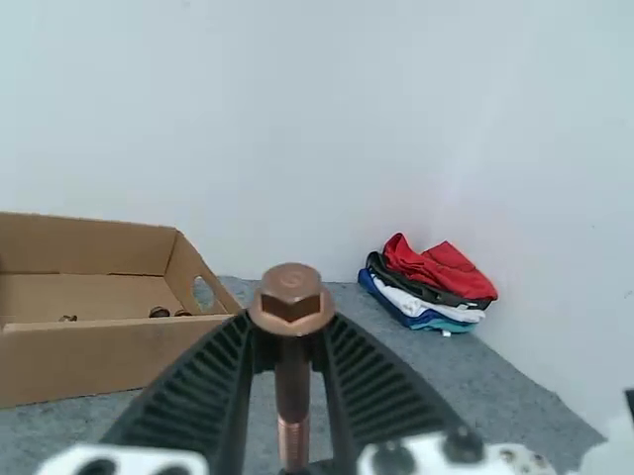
Taking the spot at pixel (104, 110) as the closer one, how much farther is the spot at pixel (362, 237)?
0.288 m.

